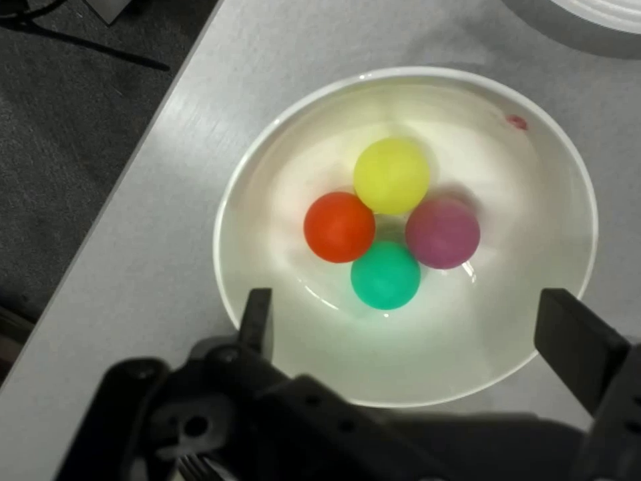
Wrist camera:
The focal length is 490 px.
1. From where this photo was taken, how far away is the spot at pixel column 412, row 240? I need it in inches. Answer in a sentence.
The spot at pixel column 412, row 240 has a depth from the camera of 10.6 inches.
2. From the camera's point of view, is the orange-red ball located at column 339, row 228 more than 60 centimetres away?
No
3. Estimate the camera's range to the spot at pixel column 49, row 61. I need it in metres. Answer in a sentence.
From the lens, the spot at pixel column 49, row 61 is about 1.004 metres away.
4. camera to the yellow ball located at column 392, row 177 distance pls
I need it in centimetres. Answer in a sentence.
The depth of the yellow ball located at column 392, row 177 is 24.6 centimetres.
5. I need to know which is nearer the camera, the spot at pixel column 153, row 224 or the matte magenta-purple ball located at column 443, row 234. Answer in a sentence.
Between the matte magenta-purple ball located at column 443, row 234 and the spot at pixel column 153, row 224, the nearer to the camera turns out to be the matte magenta-purple ball located at column 443, row 234.
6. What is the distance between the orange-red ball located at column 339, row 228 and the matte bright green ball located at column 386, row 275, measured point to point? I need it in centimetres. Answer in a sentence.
Going straight from the orange-red ball located at column 339, row 228 to the matte bright green ball located at column 386, row 275 covers 3.8 centimetres.
